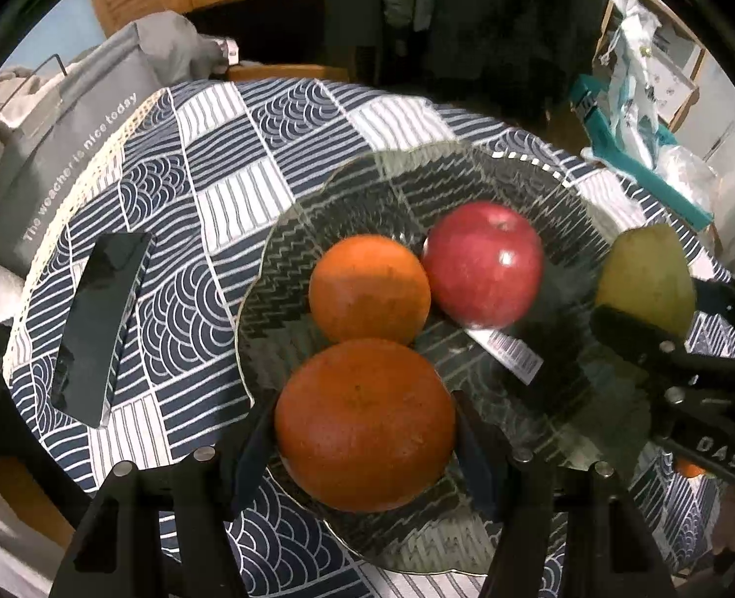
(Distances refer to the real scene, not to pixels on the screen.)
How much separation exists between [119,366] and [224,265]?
0.11 metres

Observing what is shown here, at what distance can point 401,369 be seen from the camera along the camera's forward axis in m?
0.10

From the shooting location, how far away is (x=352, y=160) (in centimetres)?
20.5

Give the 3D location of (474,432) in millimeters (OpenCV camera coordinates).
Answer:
(32, 39, 79)

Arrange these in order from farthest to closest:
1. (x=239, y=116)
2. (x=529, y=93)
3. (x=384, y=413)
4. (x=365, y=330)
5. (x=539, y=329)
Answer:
(x=529, y=93) → (x=239, y=116) → (x=539, y=329) → (x=365, y=330) → (x=384, y=413)

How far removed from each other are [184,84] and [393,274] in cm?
37.1

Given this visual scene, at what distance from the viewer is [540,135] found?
1.666 feet

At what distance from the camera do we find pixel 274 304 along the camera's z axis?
0.553 feet

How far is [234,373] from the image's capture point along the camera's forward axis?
16.7 centimetres

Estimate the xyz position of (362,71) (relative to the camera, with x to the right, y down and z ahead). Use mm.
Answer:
(-8, -525, 549)

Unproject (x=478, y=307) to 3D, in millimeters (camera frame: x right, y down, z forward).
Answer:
(56, 4, 146)

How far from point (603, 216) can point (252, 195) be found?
0.843 ft

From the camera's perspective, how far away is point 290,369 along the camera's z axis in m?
0.17

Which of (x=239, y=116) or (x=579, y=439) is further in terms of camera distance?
(x=239, y=116)

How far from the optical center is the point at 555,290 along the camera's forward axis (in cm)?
19.0

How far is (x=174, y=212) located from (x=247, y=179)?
6.9 centimetres

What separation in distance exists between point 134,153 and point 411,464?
1.192ft

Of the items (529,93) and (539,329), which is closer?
(539,329)

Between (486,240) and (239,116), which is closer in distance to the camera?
(486,240)

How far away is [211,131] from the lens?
0.24 m

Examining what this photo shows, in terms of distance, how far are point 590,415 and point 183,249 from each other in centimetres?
31.6

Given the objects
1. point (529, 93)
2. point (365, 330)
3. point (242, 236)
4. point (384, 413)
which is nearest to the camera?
point (384, 413)

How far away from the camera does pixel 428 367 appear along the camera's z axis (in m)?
0.10
